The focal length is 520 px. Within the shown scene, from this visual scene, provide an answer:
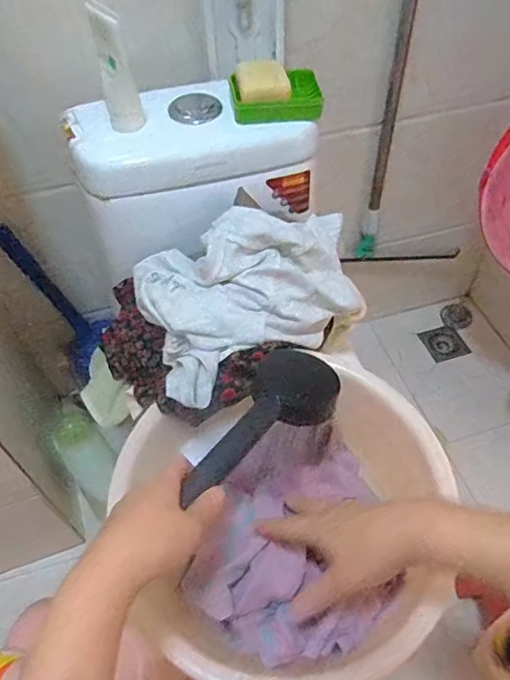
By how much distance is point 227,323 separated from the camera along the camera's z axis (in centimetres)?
61.3

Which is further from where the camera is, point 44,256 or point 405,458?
point 44,256

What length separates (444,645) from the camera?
0.979 meters

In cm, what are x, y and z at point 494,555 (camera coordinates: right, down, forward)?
(15.8, 14.2, 34.5)

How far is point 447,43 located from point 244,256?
0.621m

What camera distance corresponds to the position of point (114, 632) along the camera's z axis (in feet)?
1.039

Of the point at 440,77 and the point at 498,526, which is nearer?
the point at 498,526

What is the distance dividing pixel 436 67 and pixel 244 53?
1.292 ft

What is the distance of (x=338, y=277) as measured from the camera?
664 mm

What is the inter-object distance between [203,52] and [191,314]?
40.4cm

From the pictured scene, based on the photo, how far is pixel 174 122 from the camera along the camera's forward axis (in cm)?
67.8

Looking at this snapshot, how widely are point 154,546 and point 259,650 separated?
7.95 inches

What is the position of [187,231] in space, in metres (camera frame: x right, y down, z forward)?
(-0.091, -0.146, 0.701)

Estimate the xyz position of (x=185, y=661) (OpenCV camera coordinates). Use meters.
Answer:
(-0.061, 0.282, 0.455)

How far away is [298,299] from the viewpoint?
0.643 meters

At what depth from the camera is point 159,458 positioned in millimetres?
574

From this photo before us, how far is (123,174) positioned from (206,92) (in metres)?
0.160

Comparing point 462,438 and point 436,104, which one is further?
point 462,438

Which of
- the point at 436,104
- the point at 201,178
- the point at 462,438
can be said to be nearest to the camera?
the point at 201,178

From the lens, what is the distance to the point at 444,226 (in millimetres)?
1183

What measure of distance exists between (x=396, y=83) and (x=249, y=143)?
14.99 inches

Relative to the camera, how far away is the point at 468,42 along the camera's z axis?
3.028 feet

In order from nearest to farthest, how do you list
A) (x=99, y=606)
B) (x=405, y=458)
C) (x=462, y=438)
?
(x=99, y=606) < (x=405, y=458) < (x=462, y=438)
